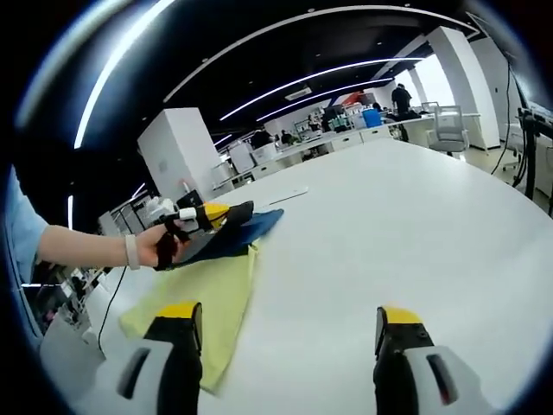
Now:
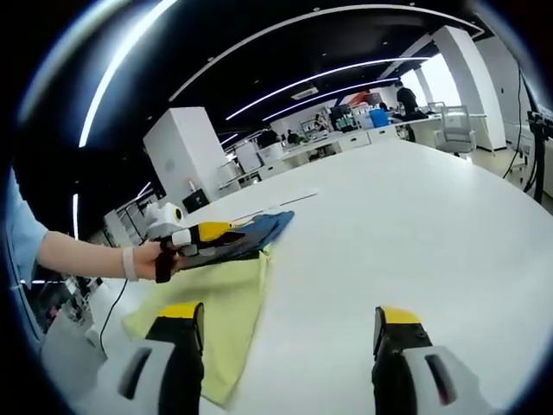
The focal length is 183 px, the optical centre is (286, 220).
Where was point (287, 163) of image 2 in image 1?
[280, 164]
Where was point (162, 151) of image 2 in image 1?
[156, 152]
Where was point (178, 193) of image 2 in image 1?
[172, 194]
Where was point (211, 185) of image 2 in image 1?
[204, 186]
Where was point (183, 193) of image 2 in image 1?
[177, 194]
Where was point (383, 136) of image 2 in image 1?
[375, 135]
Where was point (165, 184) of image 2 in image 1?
[159, 185]
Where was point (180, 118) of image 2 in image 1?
[174, 118]
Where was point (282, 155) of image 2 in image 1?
[275, 155]
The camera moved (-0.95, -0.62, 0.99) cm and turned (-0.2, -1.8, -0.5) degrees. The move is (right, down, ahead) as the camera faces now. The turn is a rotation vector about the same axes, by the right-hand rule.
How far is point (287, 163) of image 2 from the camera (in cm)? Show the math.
Match in image 1: (280, 164)
Lens distortion: small
Corrected for the turn = (280, 164) rotated by (0.2, 1.8, 0.5) degrees = (286, 163)
Disparity in x = 286 − 287 = -1 px, too small to triangulate
Estimated depth ≈ 246.2 cm
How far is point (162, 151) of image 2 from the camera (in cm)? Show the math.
Match in image 1: (156, 152)
Lens distortion: too large to triangulate
Estimated depth ≈ 248.5 cm
